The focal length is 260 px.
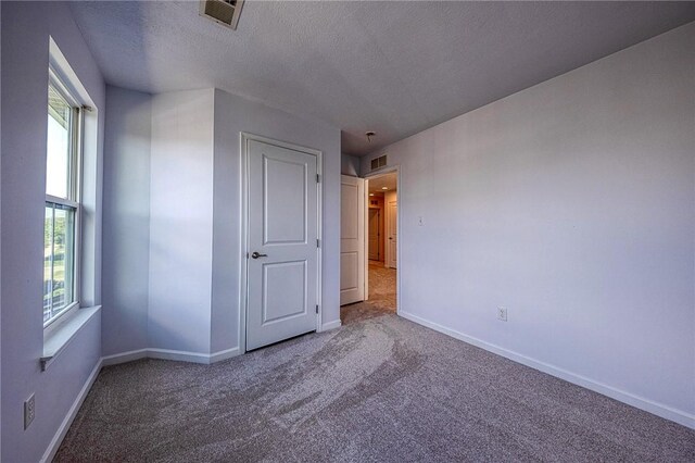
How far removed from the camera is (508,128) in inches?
96.9

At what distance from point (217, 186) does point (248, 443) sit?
6.27ft

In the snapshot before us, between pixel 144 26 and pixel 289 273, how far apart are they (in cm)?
219

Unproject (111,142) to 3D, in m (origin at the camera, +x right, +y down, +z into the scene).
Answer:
(-2.01, -0.75, 2.21)

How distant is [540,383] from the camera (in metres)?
2.04

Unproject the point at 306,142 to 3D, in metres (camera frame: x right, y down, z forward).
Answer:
(-0.46, -1.00, 2.93)

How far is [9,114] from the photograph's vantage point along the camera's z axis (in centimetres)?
103

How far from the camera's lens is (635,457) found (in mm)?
1389

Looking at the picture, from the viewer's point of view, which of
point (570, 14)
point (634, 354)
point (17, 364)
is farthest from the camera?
point (634, 354)

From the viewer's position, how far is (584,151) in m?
2.00

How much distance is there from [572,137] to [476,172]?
31.8 inches

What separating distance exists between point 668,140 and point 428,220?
1951 mm

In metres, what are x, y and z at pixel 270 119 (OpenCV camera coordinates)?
(-0.78, -1.15, 2.66)

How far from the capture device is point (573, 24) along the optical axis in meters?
1.59

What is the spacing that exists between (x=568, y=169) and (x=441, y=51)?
1373mm

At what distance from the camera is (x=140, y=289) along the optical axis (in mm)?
2322

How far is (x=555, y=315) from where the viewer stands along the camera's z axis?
7.07 ft

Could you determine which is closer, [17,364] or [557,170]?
[17,364]

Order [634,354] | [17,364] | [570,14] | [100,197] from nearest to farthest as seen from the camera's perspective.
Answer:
[17,364] → [570,14] → [634,354] → [100,197]

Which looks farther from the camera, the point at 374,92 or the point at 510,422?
the point at 374,92

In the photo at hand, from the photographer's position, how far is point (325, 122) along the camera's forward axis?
3.03 m

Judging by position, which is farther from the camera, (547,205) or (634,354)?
(547,205)

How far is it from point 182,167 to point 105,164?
0.58 metres
